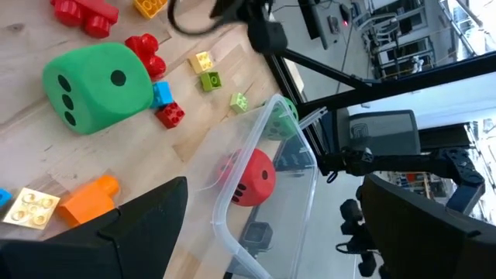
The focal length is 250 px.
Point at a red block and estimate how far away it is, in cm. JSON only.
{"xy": [142, 43], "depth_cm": 34.8}
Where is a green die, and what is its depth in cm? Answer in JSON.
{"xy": [97, 82], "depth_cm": 24.2}
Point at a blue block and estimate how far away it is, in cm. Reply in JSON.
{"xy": [163, 96], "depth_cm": 36.1}
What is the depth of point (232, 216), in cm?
48.7
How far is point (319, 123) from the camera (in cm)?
93.4
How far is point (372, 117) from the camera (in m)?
2.403
